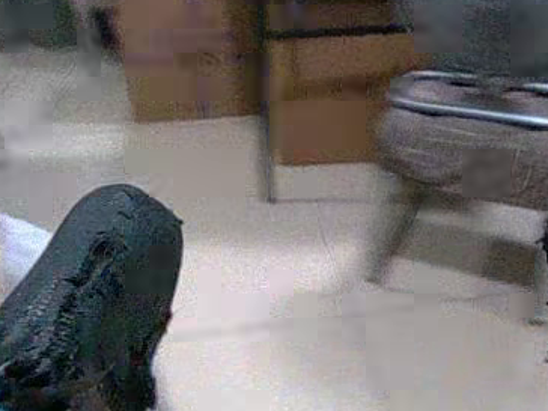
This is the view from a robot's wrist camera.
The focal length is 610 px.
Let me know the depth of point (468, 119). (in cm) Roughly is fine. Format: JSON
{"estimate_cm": 114}
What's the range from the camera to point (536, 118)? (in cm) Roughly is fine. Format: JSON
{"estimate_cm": 112}
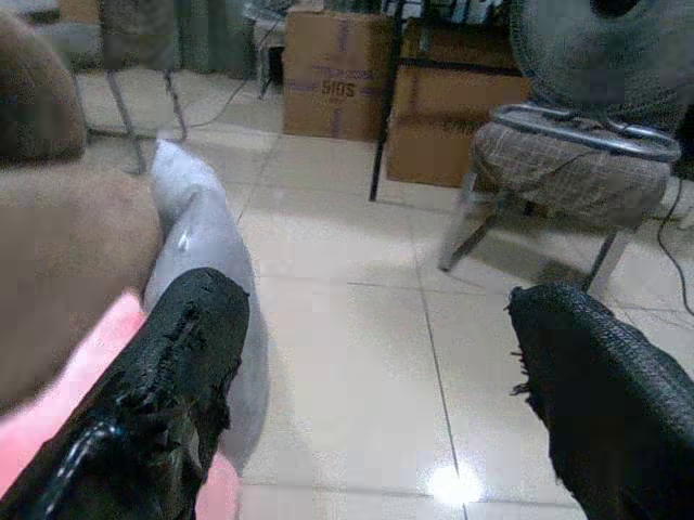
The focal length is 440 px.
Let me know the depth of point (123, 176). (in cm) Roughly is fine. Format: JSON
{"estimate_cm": 78}
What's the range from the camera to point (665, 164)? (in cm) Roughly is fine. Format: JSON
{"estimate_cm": 88}
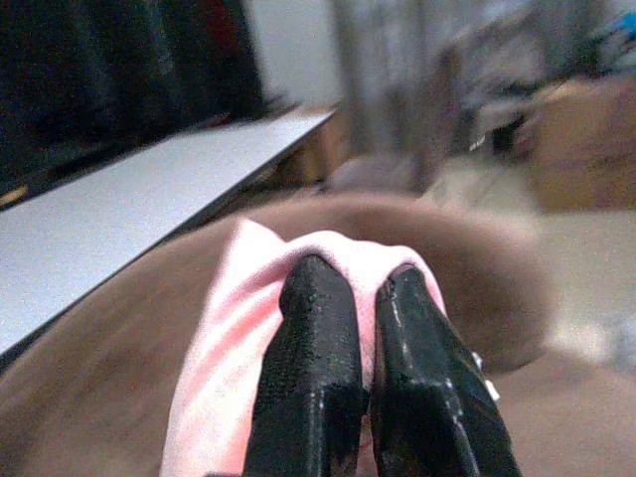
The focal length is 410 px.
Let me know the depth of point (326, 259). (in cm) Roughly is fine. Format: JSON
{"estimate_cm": 8}
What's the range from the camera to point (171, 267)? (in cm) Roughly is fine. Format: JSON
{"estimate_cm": 53}
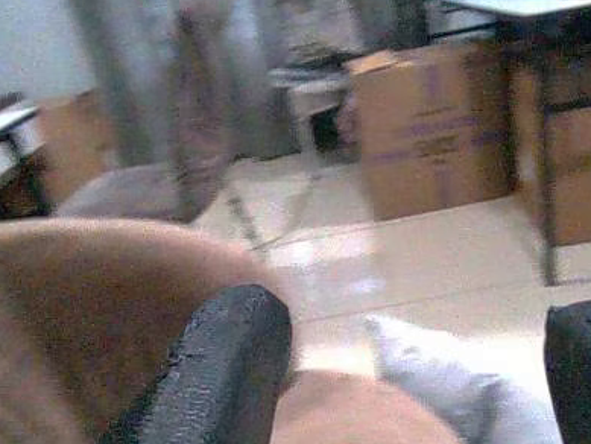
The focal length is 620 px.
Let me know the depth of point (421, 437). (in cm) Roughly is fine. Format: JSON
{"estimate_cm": 73}
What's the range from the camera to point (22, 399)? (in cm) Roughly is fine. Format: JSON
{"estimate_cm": 72}
